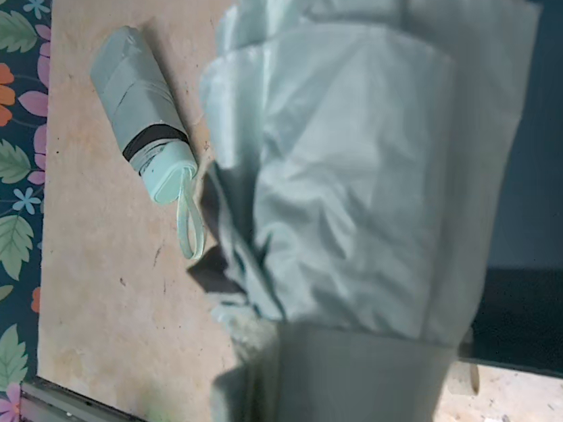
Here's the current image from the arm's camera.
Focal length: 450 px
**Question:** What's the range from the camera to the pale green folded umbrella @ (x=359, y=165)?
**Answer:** 6.2 centimeters.

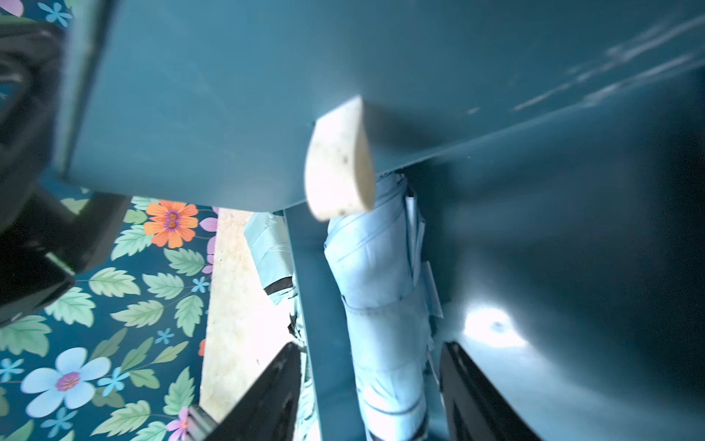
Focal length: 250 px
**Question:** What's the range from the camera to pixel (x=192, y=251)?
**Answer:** 54.0 centimeters.

